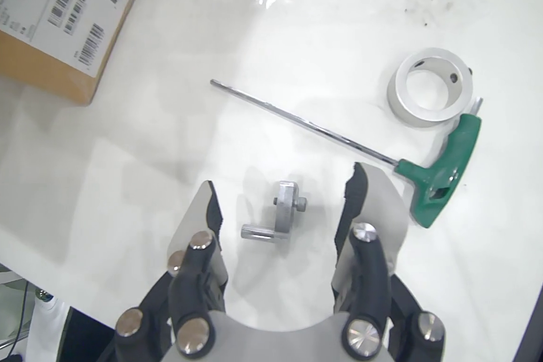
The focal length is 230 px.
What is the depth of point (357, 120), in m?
0.159
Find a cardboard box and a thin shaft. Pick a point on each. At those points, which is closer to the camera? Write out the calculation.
Cardboard box: pixel (63, 0), depth ~ 13.5 cm
Thin shaft: pixel (237, 93), depth ~ 17.2 cm
Depths: 13.5 < 17.2
Answer: cardboard box
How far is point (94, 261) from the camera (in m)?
0.185
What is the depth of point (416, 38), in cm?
15.4
